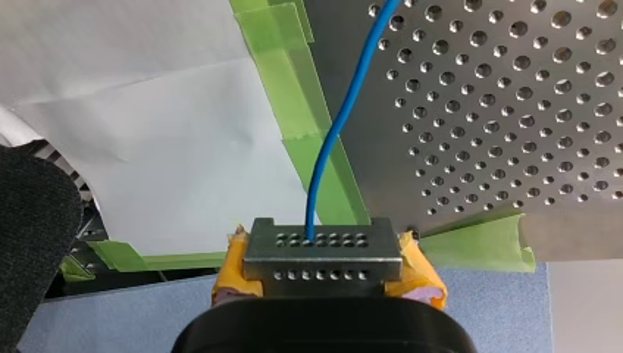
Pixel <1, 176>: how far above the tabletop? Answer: 18 mm.
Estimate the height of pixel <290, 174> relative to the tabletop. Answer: 0 mm.
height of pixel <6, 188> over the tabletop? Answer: 27 mm.
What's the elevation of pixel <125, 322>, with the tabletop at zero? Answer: 44 mm.
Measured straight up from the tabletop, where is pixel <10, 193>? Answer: 30 mm.
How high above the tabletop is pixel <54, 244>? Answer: 53 mm.
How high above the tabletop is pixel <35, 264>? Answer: 78 mm.
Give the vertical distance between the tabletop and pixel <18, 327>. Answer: 129 mm.
